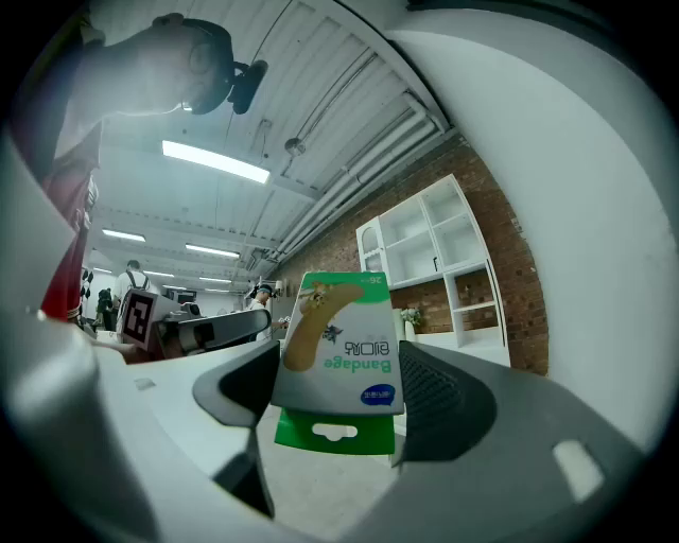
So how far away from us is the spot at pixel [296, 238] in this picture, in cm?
Approx. 303.3 centimeters

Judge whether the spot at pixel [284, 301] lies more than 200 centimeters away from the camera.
Yes

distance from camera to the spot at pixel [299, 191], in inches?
Approx. 84.5 inches

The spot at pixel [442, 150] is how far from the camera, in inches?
Approx. 49.4 inches

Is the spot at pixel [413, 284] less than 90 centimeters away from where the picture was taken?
No

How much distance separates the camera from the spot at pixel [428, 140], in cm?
Approx. 122.2 centimeters

